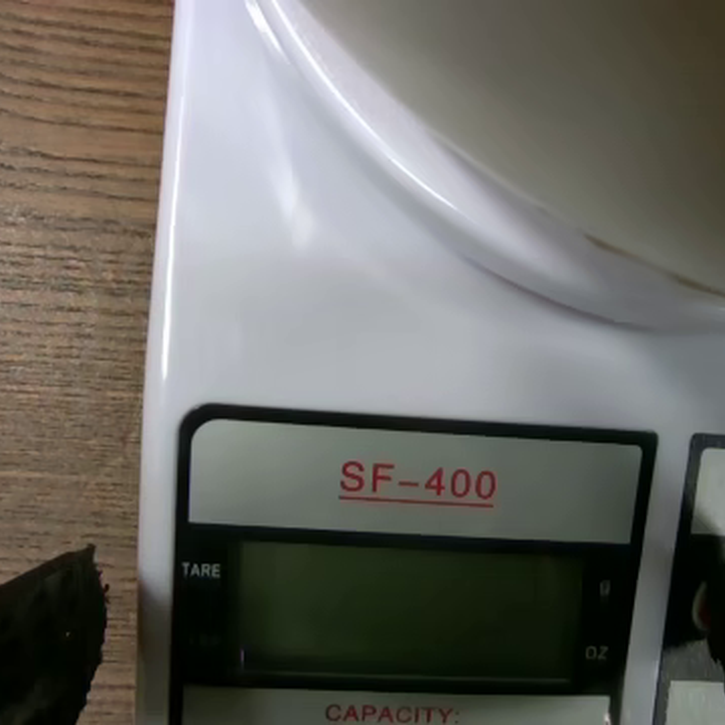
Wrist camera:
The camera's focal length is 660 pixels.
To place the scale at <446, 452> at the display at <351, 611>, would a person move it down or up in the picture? down
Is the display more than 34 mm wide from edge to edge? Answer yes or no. No.
